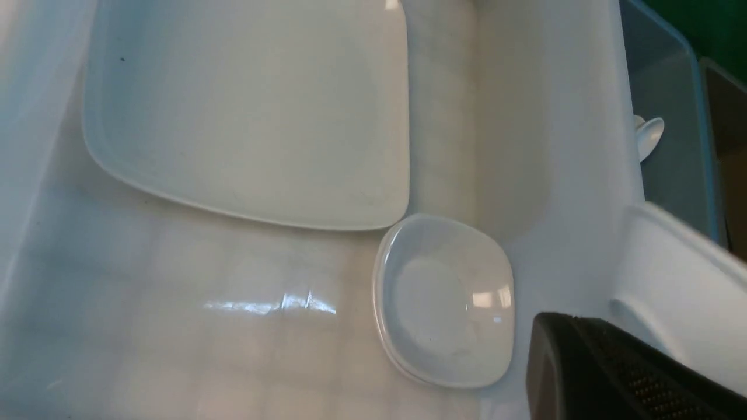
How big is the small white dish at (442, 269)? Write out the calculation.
Physical size ≈ 12.4 cm
Opposite edges: (443, 217), (443, 385)
Size in the image = 385 - 217 = 168 px
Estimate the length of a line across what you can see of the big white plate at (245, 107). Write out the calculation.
Physical size ≈ 24.5 cm
Opposite edges: (84, 114), (407, 114)
Size in the image = 407 - 84 = 323 px
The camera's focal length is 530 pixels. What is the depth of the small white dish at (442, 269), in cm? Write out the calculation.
Depth = focal length * physical size / size in the image = 530 * 12.4 / 168 = 39.1 cm
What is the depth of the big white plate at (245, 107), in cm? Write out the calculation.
Depth = focal length * physical size / size in the image = 530 * 24.5 / 323 = 40.2 cm
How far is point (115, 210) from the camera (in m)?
0.328
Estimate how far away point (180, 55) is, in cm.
37.9
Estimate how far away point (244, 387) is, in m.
0.337
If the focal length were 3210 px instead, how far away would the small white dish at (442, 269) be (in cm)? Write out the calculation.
Depth = focal length * physical size / size in the image = 3210 * 12.4 / 168 = 236.9 cm
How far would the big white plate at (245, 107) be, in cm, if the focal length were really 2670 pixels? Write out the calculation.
Depth = focal length * physical size / size in the image = 2670 * 24.5 / 323 = 202.5 cm
